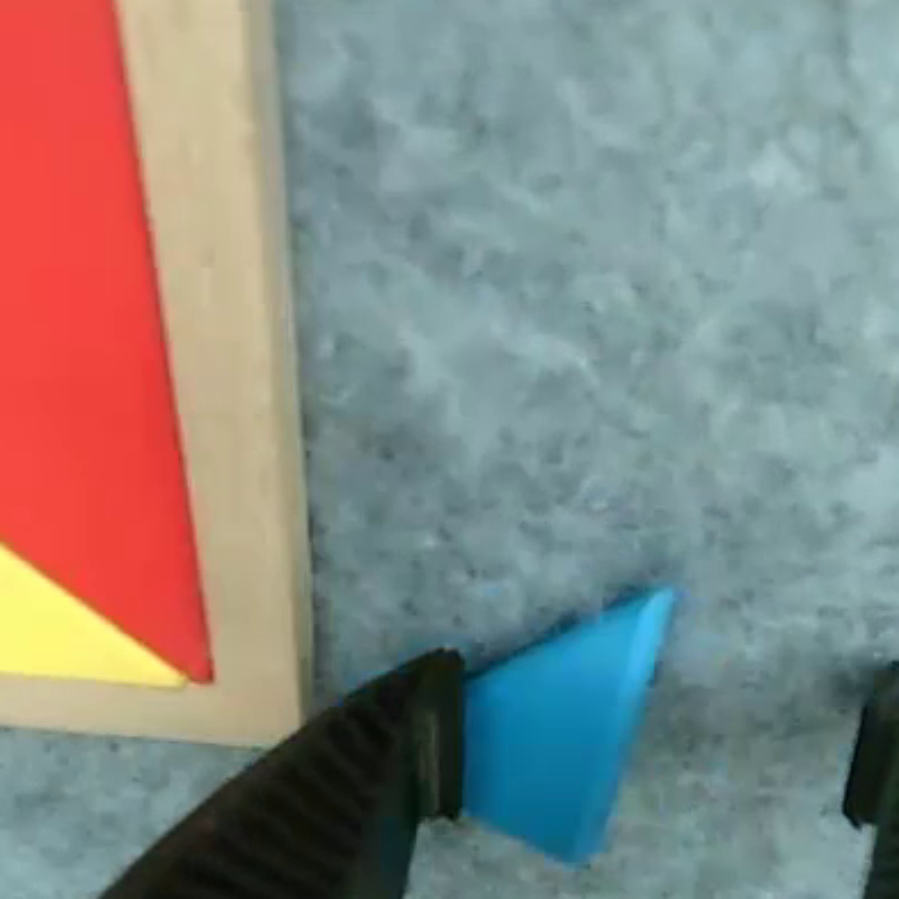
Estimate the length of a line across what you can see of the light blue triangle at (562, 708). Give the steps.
Physical span ≈ 1.9 cm
Edges: (470, 680), (634, 730)
Apparent span = √((634 - 470)² + (730 - 680)²) = 171 px
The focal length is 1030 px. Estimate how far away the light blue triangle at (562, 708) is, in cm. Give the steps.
Depth = focal length · physical span / apparent span = 1030 · 1.9 / 171 = 11.4 cm
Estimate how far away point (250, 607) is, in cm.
10.7
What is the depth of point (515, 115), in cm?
8.6
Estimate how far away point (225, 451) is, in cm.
9.6
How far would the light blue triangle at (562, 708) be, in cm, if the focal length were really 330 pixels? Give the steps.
Depth = focal length · physical span / apparent span = 330 · 1.9 / 171 = 3.7 cm
